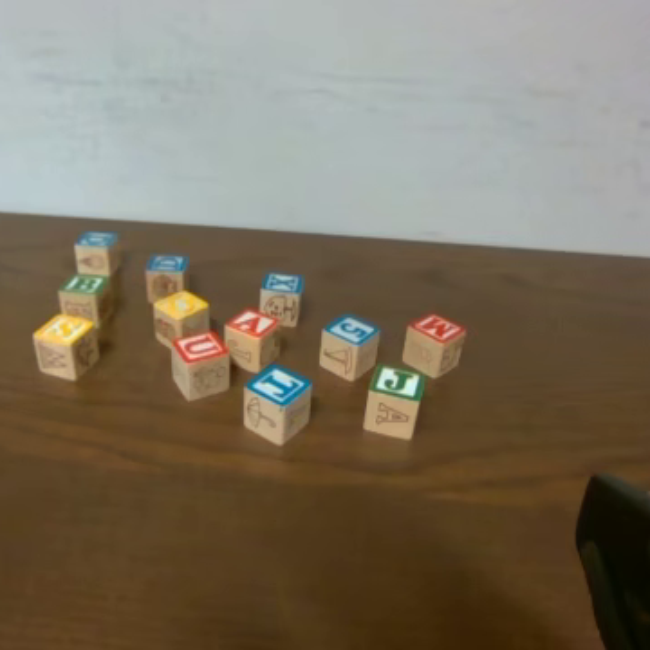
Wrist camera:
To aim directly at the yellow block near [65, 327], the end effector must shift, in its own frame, down.
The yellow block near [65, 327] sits 33 cm from the gripper's fingertips.
